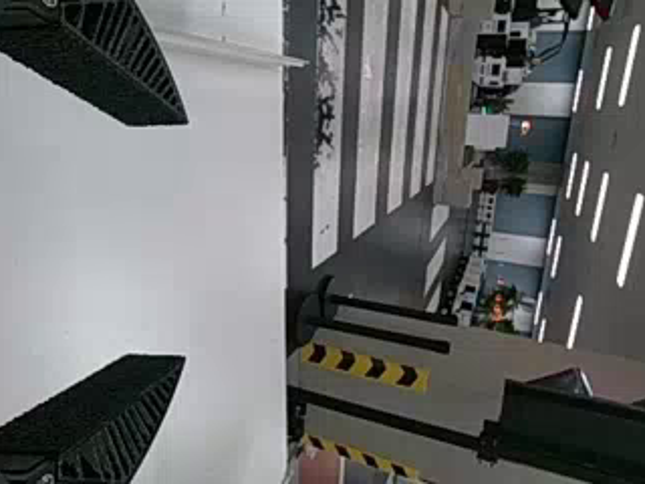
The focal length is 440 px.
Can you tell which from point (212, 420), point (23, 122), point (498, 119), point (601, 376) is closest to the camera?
point (23, 122)

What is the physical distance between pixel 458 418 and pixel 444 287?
770.6 centimetres

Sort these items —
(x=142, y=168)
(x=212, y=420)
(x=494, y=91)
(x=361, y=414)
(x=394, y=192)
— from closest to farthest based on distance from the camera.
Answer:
(x=142, y=168), (x=212, y=420), (x=361, y=414), (x=394, y=192), (x=494, y=91)

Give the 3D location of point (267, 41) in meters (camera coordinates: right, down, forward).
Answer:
(-0.074, -0.270, 0.587)

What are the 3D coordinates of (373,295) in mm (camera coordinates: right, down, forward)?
(505, 518, 4236)

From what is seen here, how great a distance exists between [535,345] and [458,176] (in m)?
4.86

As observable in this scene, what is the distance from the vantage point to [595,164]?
8.58 meters

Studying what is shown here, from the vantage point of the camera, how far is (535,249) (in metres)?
14.06

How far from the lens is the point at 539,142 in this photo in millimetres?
13493

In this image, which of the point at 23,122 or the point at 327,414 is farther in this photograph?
the point at 327,414

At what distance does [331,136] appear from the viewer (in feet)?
8.91

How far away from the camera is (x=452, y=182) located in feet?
21.77

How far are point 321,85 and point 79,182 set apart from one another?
2.29 metres

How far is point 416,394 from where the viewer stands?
2494 millimetres

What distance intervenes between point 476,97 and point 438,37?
4.22 m

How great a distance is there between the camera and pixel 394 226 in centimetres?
456.8

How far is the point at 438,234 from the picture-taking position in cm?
772.8

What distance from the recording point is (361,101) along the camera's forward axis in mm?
3121

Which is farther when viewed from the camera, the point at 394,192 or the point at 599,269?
the point at 599,269

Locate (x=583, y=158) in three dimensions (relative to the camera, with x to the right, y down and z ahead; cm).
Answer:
(624.9, -200.7, 1010.1)

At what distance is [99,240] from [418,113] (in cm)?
483.4

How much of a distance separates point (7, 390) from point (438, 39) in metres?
5.78

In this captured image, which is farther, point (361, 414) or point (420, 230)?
point (420, 230)
